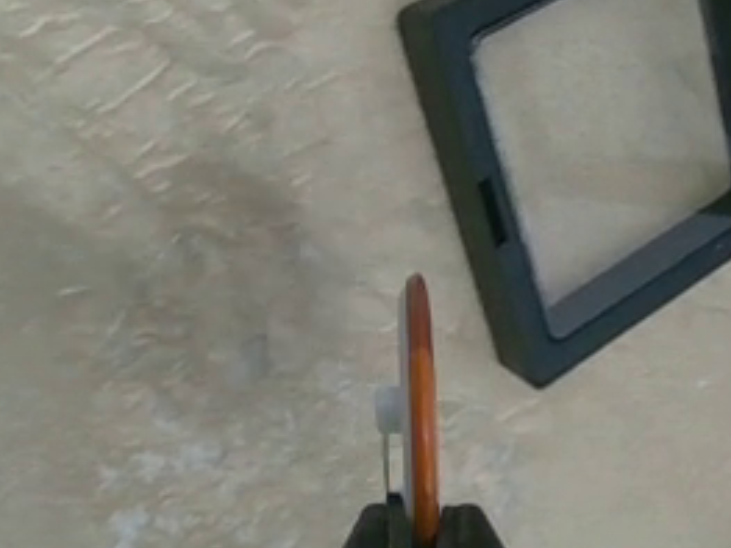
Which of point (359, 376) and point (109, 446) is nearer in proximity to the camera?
point (109, 446)

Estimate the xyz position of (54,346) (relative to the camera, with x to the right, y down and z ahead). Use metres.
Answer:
(-0.043, 0.010, 0.173)

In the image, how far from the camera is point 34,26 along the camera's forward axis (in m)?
0.160

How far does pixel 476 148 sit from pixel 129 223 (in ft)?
0.182

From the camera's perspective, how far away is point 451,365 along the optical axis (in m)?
0.211

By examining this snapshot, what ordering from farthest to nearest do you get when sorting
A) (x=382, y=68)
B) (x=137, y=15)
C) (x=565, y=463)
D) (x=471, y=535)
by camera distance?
(x=565, y=463) → (x=382, y=68) → (x=137, y=15) → (x=471, y=535)

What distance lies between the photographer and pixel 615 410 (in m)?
0.235

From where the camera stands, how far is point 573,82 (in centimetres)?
20.6

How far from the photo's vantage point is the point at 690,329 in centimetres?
24.0

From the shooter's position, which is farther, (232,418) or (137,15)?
(232,418)

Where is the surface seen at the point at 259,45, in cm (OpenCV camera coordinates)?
(-1.5, -3.3, 17.7)

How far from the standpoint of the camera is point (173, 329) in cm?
18.2

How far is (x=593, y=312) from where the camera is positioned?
0.706 feet

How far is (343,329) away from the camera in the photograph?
7.77 inches

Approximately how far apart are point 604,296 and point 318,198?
6.0 cm

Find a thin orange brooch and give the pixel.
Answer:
(418, 399)

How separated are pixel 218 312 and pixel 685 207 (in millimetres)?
96

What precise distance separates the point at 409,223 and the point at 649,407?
0.240 ft
